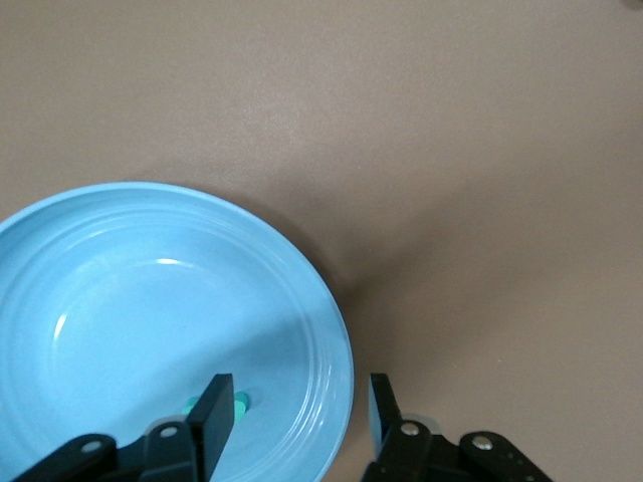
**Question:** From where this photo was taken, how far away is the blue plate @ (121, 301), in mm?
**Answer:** 198

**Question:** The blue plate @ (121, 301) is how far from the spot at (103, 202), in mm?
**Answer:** 52

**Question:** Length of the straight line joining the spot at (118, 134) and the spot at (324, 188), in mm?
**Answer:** 105

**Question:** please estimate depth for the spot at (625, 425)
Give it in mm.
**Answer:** 240

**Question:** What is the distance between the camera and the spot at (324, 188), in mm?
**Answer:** 202

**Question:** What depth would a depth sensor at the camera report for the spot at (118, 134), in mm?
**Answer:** 190

